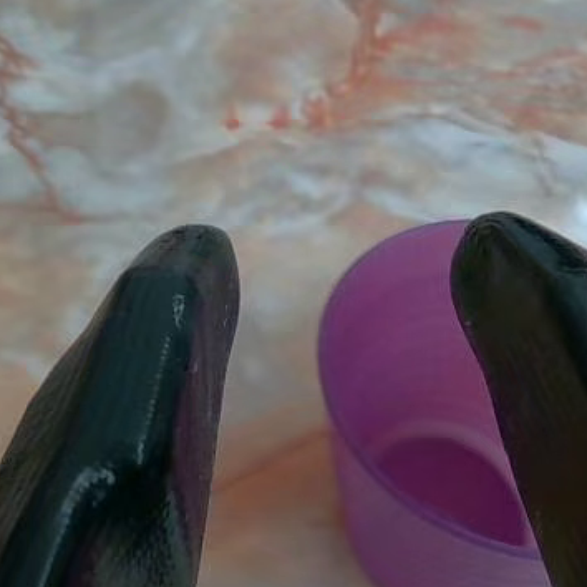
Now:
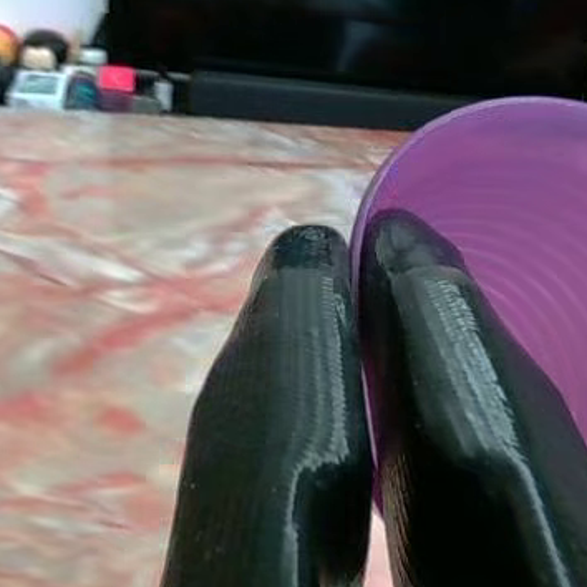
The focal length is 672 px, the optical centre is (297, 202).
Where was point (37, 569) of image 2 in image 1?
[560, 109]
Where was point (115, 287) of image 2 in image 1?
out of view
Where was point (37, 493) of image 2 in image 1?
[510, 71]
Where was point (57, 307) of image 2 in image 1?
out of view
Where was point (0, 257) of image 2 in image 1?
out of view
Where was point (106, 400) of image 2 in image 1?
[498, 14]
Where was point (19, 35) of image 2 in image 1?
out of view
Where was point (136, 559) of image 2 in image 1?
out of view
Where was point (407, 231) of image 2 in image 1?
on the gripper
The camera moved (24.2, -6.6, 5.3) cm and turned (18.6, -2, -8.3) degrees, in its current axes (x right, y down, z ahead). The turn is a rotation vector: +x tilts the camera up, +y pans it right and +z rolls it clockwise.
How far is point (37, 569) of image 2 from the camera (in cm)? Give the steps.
Match in image 1: (560, 109)
Lens distortion: small
Corrected for the turn = (560, 109) rotated by (-18.6, 2, 8.3) degrees = (587, 371)
Shift in x = 587 - 37 = 550 px
Pixels from centre = 587 - 297 = 290 px
Depth = (focal length * move right - pixels from centre * move ahead) / shift = (672 * 24.2 - 290 * 5.3) / 550 = (16262.4 - 1537) / 550 = 14725.4 / 550 = 26.8 cm
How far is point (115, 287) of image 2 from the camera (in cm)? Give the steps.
Match in image 1: out of view, so can't triangulate
Estimated depth ~ 45.4 cm
